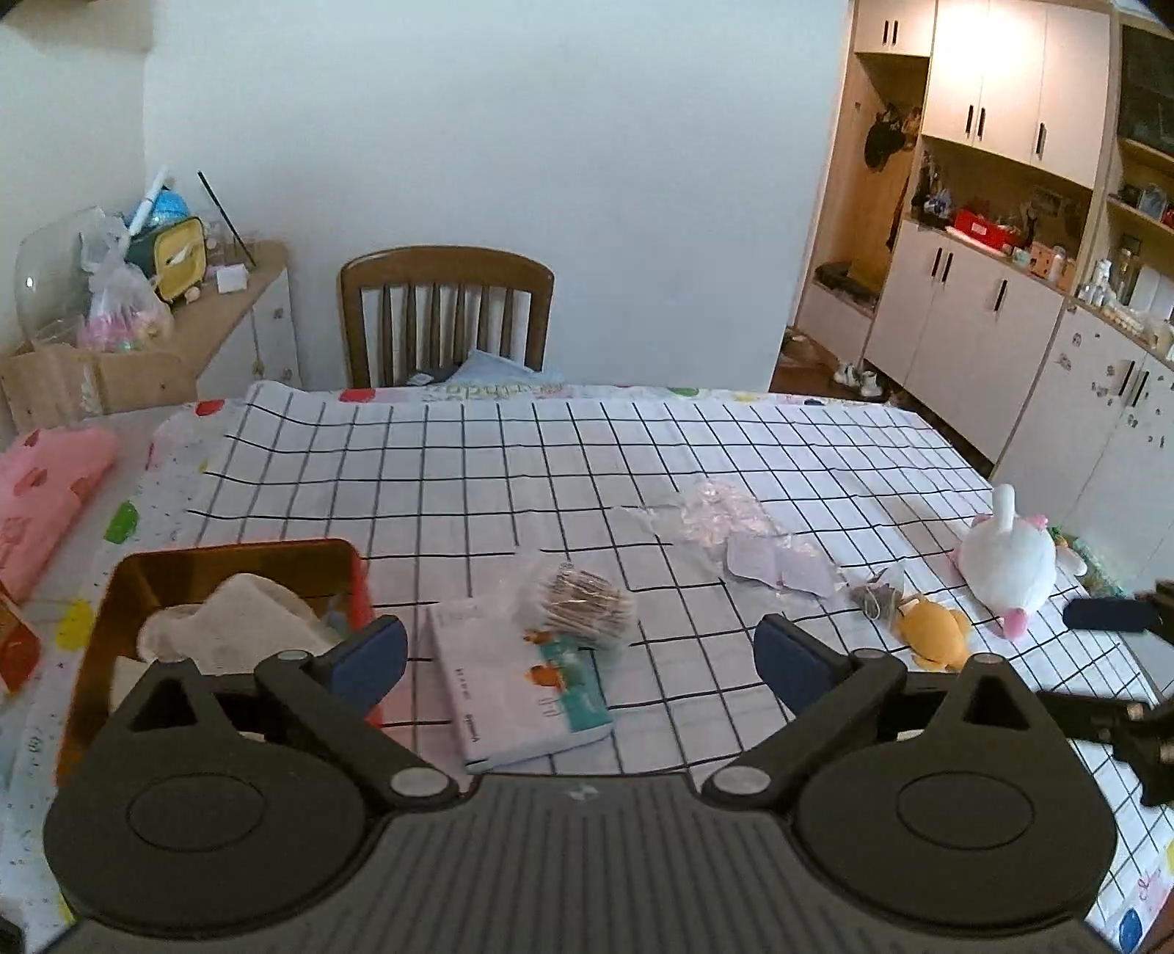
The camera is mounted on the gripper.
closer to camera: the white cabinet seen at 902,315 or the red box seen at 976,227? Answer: The red box.
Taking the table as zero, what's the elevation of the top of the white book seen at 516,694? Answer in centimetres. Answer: 2.2cm.
